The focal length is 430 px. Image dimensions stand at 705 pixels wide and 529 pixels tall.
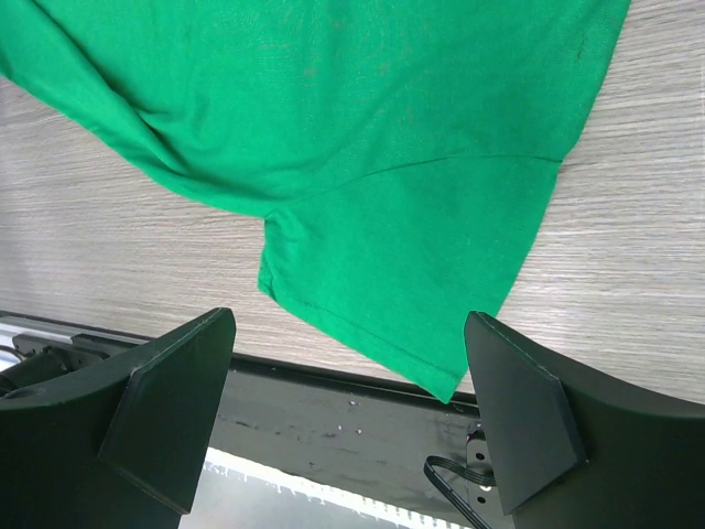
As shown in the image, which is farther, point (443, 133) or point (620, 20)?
point (443, 133)

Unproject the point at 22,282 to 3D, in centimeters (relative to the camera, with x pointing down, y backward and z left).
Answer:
(2.3, -52.9, 41.2)

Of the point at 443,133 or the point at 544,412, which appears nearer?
the point at 544,412

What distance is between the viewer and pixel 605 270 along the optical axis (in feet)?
0.77

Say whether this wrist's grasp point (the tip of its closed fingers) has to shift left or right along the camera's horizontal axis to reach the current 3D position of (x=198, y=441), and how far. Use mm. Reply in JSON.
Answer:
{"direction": "left", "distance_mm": 40}

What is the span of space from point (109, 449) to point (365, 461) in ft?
1.06

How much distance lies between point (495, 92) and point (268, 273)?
8.15 inches

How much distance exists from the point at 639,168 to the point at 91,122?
0.41 meters

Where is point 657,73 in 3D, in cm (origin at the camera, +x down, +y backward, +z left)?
(-8.8, -19.6, -13.9)

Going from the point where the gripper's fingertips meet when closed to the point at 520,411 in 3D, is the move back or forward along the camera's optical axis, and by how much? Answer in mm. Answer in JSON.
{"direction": "back", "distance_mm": 50}

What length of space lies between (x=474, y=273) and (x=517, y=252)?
1.14 inches

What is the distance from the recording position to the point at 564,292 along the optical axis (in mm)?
248

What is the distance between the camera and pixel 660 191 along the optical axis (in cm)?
21.0

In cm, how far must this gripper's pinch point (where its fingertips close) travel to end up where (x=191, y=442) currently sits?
6.2

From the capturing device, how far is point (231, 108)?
302 millimetres

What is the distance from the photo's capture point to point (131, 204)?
38.9cm

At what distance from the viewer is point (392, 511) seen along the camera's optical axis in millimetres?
370

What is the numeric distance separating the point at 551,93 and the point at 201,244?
0.28 meters

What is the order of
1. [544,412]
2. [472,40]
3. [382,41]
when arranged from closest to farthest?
1. [544,412]
2. [472,40]
3. [382,41]

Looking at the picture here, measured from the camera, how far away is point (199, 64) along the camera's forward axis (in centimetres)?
30.1

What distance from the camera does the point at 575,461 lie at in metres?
0.07

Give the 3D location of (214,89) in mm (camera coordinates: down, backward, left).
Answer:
(-123, -303, 99)

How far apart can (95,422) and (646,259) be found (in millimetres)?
250

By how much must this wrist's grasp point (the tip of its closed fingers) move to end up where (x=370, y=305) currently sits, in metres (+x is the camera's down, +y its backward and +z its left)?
(0.012, -0.160, -0.015)

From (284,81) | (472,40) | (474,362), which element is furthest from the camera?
(284,81)

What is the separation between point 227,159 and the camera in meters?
0.32

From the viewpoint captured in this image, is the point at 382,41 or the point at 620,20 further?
the point at 382,41
